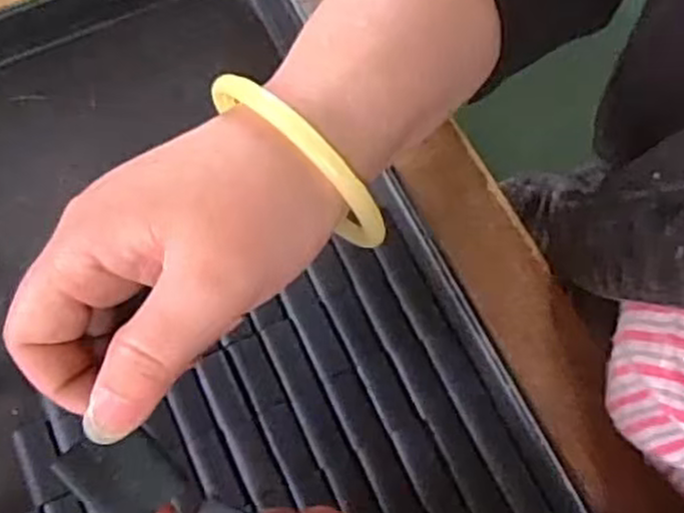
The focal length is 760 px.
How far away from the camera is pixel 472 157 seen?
38.9cm

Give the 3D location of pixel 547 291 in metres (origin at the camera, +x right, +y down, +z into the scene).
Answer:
(0.096, 0.016, 0.363)

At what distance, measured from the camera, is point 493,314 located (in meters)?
0.358

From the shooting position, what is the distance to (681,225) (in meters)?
0.219

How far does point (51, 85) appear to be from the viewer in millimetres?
385

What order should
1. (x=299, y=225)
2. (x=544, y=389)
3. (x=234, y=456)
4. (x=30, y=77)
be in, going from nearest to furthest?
(x=299, y=225)
(x=234, y=456)
(x=544, y=389)
(x=30, y=77)

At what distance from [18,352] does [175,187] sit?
0.069 meters

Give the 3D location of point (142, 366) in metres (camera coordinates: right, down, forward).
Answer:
(-0.054, 0.030, 0.205)

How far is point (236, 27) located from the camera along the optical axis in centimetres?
40.2

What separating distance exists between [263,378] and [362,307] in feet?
0.168

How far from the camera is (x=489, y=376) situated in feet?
1.051

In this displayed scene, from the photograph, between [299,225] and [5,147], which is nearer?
[299,225]

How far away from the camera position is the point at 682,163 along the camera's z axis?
0.706 feet

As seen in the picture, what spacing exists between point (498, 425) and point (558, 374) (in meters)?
0.055

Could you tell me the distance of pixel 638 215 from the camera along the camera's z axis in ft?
0.796

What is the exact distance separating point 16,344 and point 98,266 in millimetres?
35

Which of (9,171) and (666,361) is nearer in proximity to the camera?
(666,361)

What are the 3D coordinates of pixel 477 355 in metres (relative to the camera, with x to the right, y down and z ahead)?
(0.057, 0.041, 0.323)

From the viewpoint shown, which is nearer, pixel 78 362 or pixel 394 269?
pixel 78 362

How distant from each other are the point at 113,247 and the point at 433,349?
15.9 centimetres

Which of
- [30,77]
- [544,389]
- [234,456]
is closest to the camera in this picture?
[234,456]

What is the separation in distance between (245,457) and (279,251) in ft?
0.419

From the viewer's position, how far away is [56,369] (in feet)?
0.721
